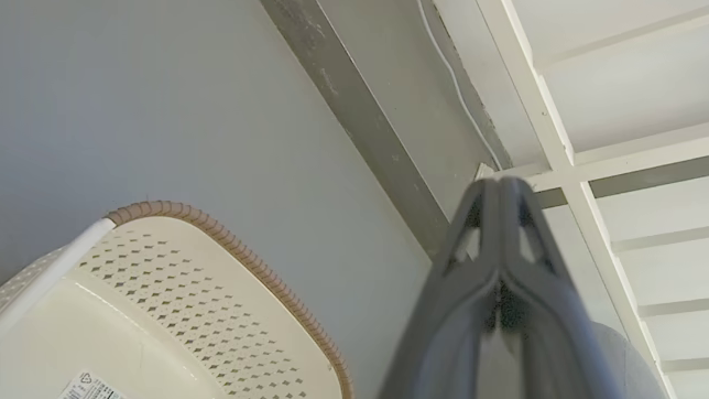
In this image, which is closer: pixel (314, 21) or pixel (658, 322)? Answer in JSON. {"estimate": "pixel (314, 21)"}
Given 100 cm, is pixel (119, 72) nearer the camera than that? Answer in JSON. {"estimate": true}
What's the z-distance of pixel (469, 55) from the camera in centimeters? A rough figure will do. Answer in JSON. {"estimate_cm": 105}
Is pixel (705, 89) less than 40 cm from the camera? Answer in JSON. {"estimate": false}
Of pixel (298, 337) and pixel (286, 251), which has the smaller depth? Answer in JSON. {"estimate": "pixel (298, 337)"}
How far is pixel (286, 251) from pixel (314, 21) in centimeters? A rough figure will do. Answer in JSON. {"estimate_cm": 30}
